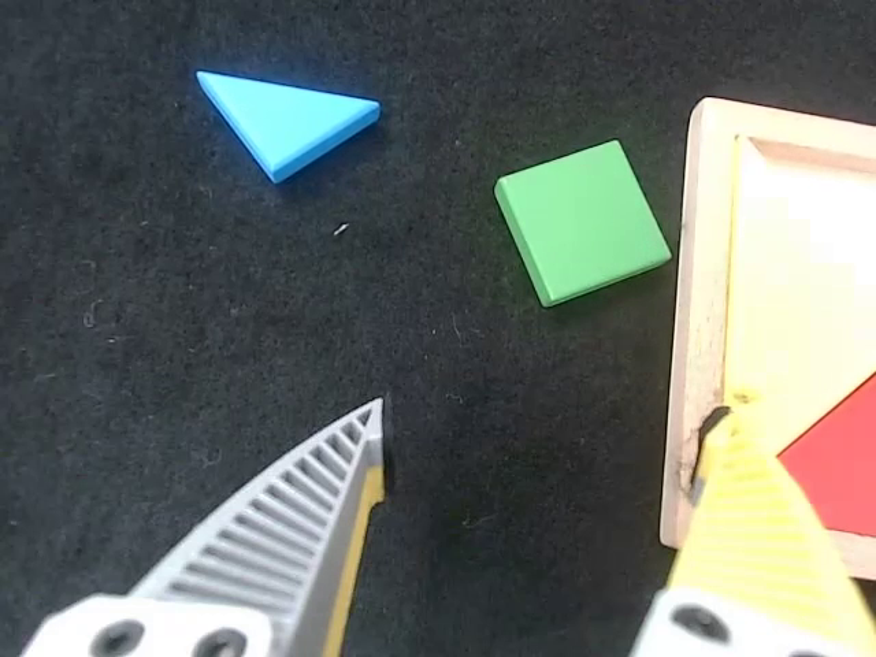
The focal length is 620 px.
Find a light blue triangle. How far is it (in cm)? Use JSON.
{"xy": [290, 118], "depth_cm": 15.9}
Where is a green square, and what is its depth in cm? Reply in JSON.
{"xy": [585, 218], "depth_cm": 15.9}
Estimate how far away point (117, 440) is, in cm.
14.9
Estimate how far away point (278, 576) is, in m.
0.082
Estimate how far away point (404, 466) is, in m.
0.153
